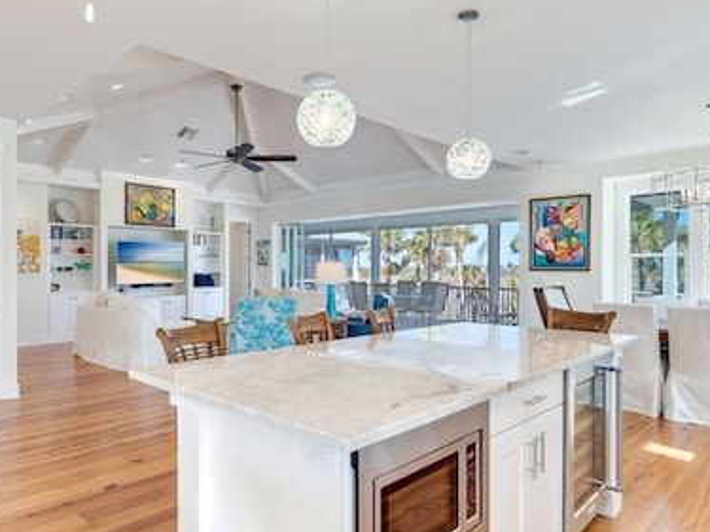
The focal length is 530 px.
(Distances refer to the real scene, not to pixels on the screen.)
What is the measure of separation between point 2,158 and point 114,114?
7.74 feet

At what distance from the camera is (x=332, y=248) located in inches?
448

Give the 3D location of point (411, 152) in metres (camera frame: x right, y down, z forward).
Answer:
(0.80, -1.70, 7.86)

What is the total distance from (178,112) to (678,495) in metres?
6.87

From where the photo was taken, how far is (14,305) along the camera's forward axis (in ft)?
14.9

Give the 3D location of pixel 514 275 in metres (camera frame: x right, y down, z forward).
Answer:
(2.69, 0.14, 9.43)

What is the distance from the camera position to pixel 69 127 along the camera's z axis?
6.74 m

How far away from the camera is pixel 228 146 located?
8.47 metres

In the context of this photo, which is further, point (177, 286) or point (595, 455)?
point (177, 286)

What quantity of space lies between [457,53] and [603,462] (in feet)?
8.04

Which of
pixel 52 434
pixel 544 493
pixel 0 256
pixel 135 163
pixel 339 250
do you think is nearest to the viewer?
pixel 544 493

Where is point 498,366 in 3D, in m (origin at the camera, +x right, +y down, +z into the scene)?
(0.53, 0.38, 2.09)

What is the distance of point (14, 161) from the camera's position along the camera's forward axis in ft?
14.7

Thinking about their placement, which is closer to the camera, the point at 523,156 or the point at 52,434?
the point at 52,434

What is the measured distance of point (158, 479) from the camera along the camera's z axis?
3029mm

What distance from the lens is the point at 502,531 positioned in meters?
1.96

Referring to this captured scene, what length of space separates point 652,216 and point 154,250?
292 inches

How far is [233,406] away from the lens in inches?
57.4

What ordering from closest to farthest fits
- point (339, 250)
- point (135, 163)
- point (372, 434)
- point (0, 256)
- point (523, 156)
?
point (372, 434), point (0, 256), point (523, 156), point (135, 163), point (339, 250)

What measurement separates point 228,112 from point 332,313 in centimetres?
336

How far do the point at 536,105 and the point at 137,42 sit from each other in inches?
125

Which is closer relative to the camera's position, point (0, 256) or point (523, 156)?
point (0, 256)

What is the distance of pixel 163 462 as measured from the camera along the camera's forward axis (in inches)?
129
